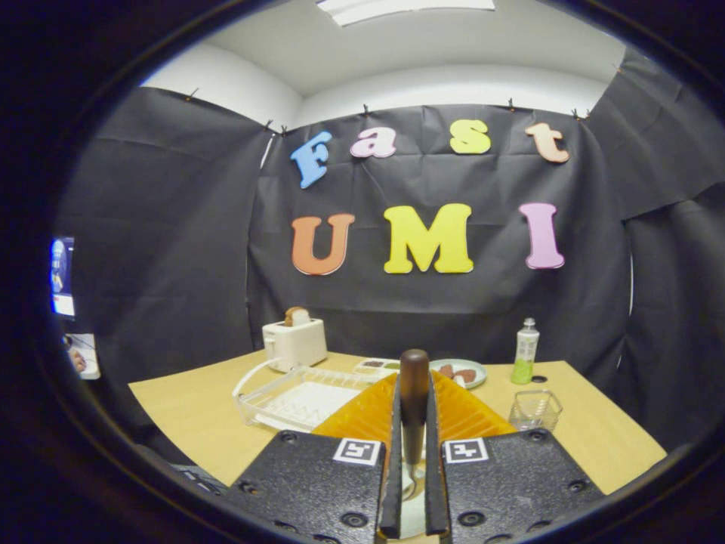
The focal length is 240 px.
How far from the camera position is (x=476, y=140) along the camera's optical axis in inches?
31.96

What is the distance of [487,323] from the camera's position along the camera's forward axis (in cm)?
76.2

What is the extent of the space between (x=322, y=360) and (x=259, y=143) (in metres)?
1.31

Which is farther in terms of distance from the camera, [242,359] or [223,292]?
[223,292]

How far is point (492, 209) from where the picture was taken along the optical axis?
782 mm

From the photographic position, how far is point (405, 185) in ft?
2.98

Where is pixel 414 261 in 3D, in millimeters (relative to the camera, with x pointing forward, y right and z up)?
(878, 191, 43)

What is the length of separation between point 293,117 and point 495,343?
1931 mm

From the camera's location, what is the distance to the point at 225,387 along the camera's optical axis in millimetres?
482

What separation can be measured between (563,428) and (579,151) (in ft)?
3.87

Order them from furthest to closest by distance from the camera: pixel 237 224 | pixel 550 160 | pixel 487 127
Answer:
pixel 237 224
pixel 487 127
pixel 550 160

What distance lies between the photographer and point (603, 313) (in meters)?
0.56

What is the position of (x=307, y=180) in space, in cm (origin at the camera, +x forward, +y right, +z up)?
(107.5, -28.3, 49.8)

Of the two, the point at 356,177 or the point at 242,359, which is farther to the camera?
the point at 356,177

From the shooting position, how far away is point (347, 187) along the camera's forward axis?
1.00 m

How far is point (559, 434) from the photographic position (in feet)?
0.72

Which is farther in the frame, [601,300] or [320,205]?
[320,205]

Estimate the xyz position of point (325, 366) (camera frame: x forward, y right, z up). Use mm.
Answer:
(729, -134, -345)

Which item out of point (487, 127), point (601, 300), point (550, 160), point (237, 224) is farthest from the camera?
point (237, 224)

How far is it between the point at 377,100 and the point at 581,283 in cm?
146.5

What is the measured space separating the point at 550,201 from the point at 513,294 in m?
0.45

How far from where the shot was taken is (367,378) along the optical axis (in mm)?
535

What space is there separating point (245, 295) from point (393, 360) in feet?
2.57
